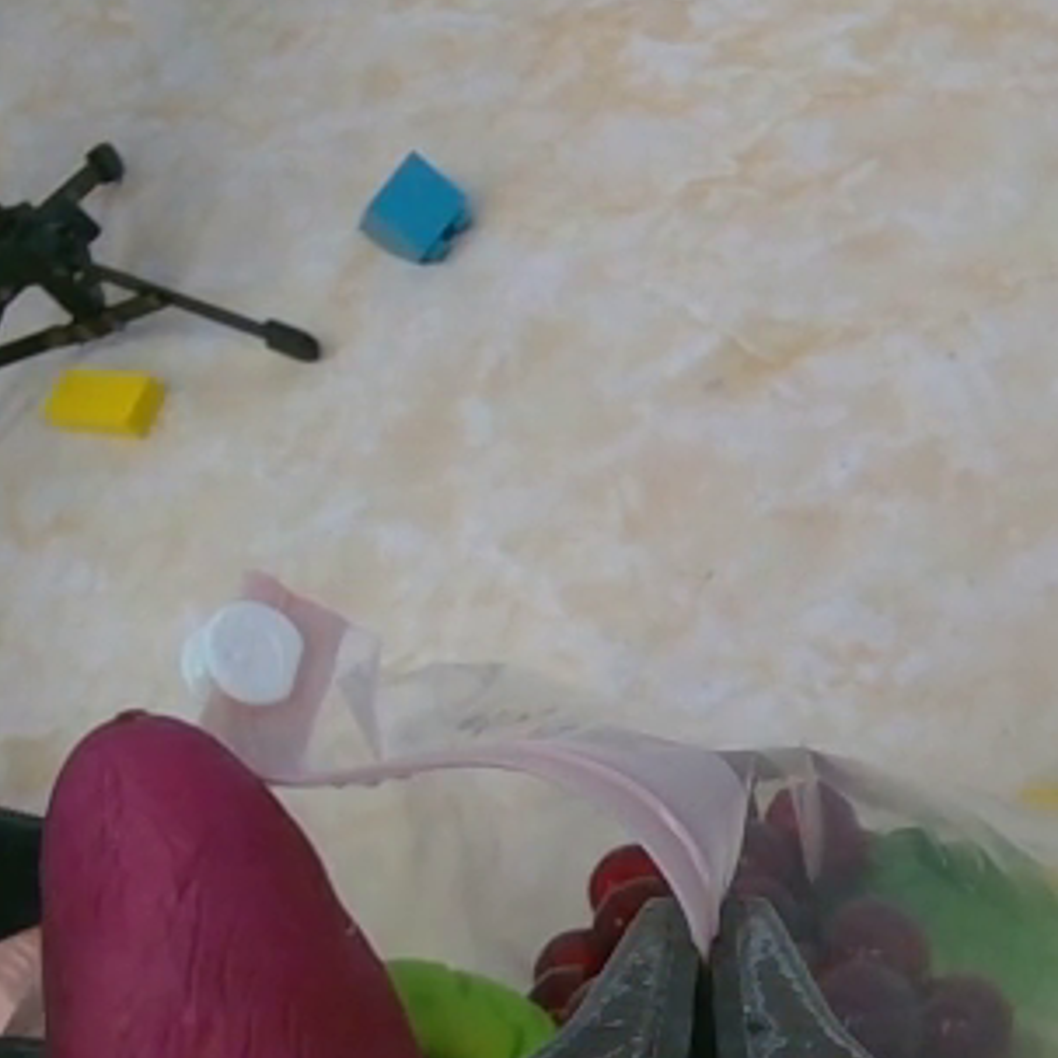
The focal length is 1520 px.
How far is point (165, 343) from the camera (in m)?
0.652
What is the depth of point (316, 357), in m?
0.617
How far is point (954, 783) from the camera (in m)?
0.459
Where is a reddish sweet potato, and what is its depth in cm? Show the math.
Location: (232, 1056)
Edge pixels: (43, 963), (382, 963)
Size in the image = 382 − 43 = 339 px
Real size ≈ 4.0 cm
Depth = focal length × real size / size in the image = 1520 × 4.0 / 339 = 17.9 cm
